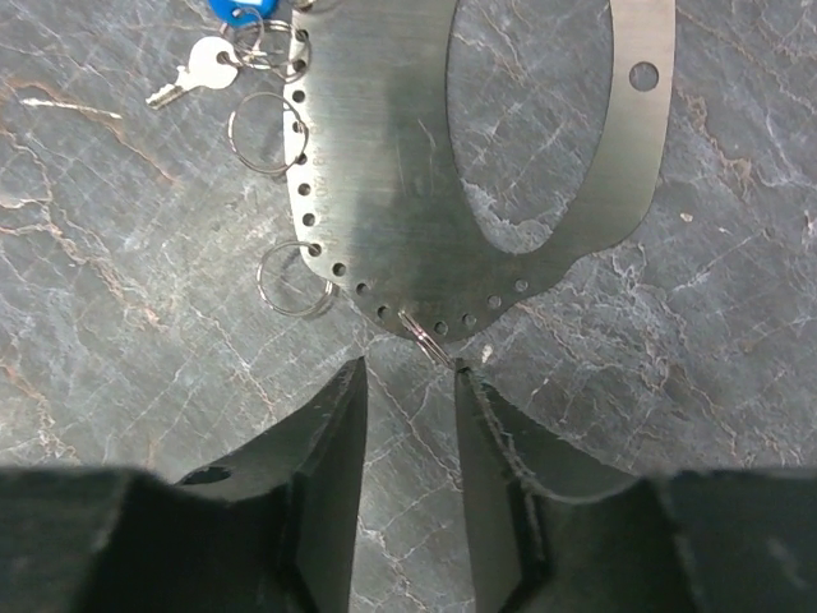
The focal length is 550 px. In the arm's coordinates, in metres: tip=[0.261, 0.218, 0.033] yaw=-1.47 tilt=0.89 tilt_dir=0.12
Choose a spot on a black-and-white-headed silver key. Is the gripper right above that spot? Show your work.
Black-and-white-headed silver key: pixel (209, 70)
Spot straight below the gripper: (413, 361)
Offset right in the picture ≈ -0.065 m
Offset up in the picture ≈ 0.093 m
Picture right, in the arm's axes = (cos(yaw), sin(yaw)) = (cos(-1.47), sin(-1.47)) = (0.101, -0.995)
Picture up, in the arm's axes = (-sin(yaw), cos(yaw)) = (0.995, 0.101)
Move = offset right · picture right + offset up · picture up = -0.065 · (0.101, -0.995) + 0.093 · (0.995, 0.101) = (0.086, 0.074) m
Goal = tip + move = (0.261, 0.218) + (0.086, 0.074) = (0.347, 0.292) m
Distance to move = √(0.086² + 0.074²) = 0.113 m
Lined up (within 0.02 m)? 0.113 ≥ 0.02, so no
